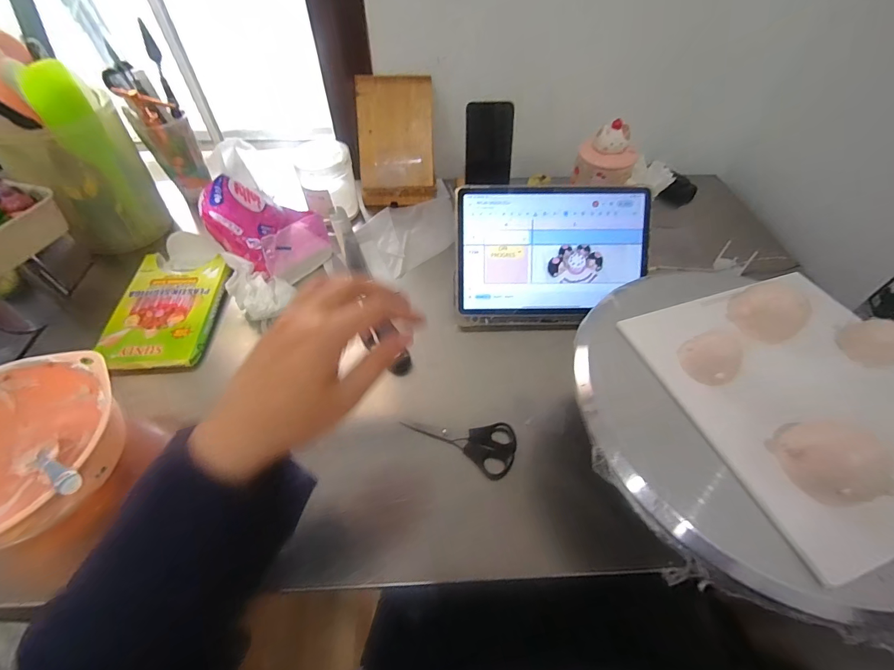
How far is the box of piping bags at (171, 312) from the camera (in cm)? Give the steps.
Endpoints: (222, 257), (110, 370)
True span ≈ 21.9 cm
Apparent span = √((222 - 110)² + (370 - 257)²) = 159 px
Focal length ≈ 380 px
Distance from the camera = focal length · true span / apparent span = 380 · 21.9 / 159 = 52.3 cm
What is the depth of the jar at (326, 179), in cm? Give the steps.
Endpoints: (326, 139), (326, 218)
True span ≈ 13.1 cm
Apparent span = 218 - 139 = 79 px
Distance from the camera = focal length · true span / apparent span = 380 · 13.1 / 79 = 63.0 cm
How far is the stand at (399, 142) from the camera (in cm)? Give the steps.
Endpoints: (393, 75), (400, 206)
True span ≈ 22.8 cm
Apparent span = √((400 - 393)² + (206 - 75)²) = 131 px
Distance from the camera = focal length · true span / apparent span = 380 · 22.8 / 131 = 66.1 cm
